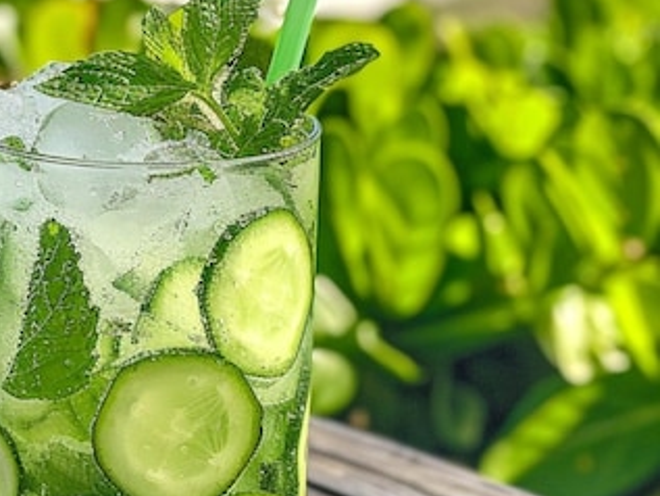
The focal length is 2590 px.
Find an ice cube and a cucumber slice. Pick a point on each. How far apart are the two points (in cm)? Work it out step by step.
Ice cube: pixel (94, 134), depth: about 61.0 cm
Cucumber slice: pixel (259, 292), depth: about 59.7 cm
Difference across the image: about 5.3 cm
Depth difference = 61.0 - 59.7 = 1.3 cm
Total distance = sqrt(difference across the image^2 + depth difference^2) = sqrt(5.3^2 + 1.3^2) = 5.5 cm
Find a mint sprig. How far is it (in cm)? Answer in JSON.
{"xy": [207, 69], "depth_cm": 61.3}
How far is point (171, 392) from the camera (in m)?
0.587
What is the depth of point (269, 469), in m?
0.607
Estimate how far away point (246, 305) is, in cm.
59.5
